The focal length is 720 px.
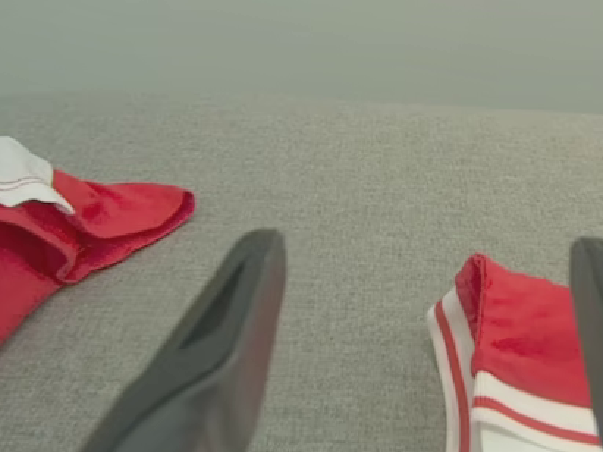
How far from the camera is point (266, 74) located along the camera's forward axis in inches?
33.57

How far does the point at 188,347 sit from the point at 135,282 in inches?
9.01

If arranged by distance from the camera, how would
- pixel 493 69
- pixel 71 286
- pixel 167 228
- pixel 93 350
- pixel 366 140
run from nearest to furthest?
1. pixel 93 350
2. pixel 71 286
3. pixel 167 228
4. pixel 366 140
5. pixel 493 69

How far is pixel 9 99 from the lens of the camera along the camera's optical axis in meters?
0.505

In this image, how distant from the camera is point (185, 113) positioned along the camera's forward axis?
453 mm

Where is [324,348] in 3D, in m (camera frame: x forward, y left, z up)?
(0.269, -0.010, -0.046)

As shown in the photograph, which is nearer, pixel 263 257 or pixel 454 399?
pixel 263 257

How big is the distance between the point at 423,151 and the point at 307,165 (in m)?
0.068

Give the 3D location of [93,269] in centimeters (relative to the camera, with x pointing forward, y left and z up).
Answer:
(31.0, 8.4, -1.8)

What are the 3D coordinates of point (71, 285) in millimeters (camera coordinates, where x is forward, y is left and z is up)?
(308, 92, -24)

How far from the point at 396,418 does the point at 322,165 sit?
0.175m

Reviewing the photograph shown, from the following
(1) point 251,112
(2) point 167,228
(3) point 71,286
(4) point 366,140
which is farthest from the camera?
(1) point 251,112

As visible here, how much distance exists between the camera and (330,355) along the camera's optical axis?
26.5 centimetres

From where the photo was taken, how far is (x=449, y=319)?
0.266m

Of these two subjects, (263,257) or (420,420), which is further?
(420,420)

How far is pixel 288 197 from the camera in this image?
0.358 metres

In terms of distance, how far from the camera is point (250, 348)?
0.290ft

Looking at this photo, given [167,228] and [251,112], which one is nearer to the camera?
[167,228]

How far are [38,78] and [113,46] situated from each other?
102 mm

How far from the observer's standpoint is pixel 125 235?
0.323m

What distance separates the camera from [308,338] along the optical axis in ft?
0.898

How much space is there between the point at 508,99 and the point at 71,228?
0.640 meters

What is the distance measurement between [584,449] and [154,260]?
193mm
